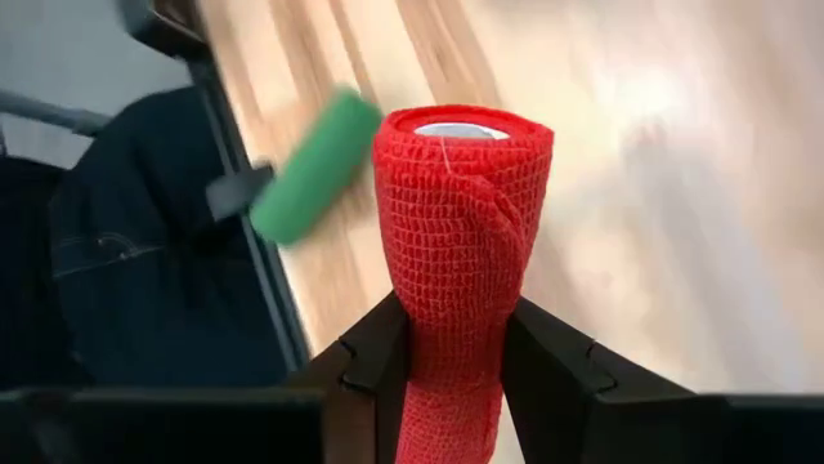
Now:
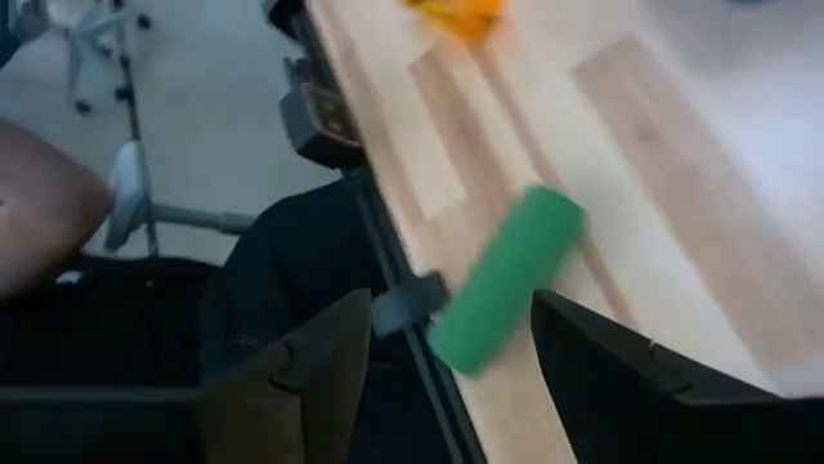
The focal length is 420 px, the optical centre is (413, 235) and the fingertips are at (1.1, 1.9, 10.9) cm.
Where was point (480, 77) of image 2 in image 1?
out of view
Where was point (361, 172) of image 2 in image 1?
[205, 66]
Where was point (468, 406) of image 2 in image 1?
[287, 277]
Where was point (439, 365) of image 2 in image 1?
[268, 247]
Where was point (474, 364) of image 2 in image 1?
[293, 239]
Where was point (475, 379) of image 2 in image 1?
[294, 254]
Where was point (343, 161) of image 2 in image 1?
[183, 52]
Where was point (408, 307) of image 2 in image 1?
[243, 192]
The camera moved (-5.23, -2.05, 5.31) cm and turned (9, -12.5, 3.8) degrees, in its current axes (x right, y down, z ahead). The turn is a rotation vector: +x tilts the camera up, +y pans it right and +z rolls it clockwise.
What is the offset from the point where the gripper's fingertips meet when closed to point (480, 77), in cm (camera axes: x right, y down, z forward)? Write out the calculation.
Same point in image 1: out of view, so can't triangulate
Depth ≈ 27.6 cm
Right of the camera = (x - centre x) × depth / focal length = (480 - 413) × 27.6 / 420 = 4.4 cm
Down from the camera = (y - centre y) × depth / focal length = (77 - 235) × 27.6 / 420 = -10.4 cm
From the fingertips = (right, down, depth) - fingertips = (4.4, -10.4, 27.6) - (1.1, 1.9, 10.9) = (3.3, -12.3, 16.7) cm
Between the fingers? no
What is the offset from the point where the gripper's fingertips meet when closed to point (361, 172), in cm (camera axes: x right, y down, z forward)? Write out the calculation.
Same point in image 1: (205, 66)
Lens distortion: small
Corrected for the turn = (205, 66) rotated by (-9, 12.5, -3.8) degrees = (309, 158)
Disparity in x = 309 - 361 = -52 px
Pixels from centre = 309 - 413 = -104 px
Depth = (focal length × move right - pixels from centre × move ahead) / disparity = (420 × (-5.23) - (-104) × 5.31) / (-52) = (-2196.6 - (-552.24)) / (-52) = -1644.36 / (-52) = 31.6 cm
Right of the camera = (x - centre x) × depth / focal length = (361 - 413) × 31.6 / 420 = -3.9 cm
Down from the camera = (y - centre y) × depth / focal length = (172 - 235) × 31.6 / 420 = -4.7 cm
From the fingertips = (right, down, depth) - fingertips = (-3.9, -4.7, 31.6) - (1.1, 1.9, 10.9) = (-5.0, -6.6, 20.7) cm
Between the fingers? no
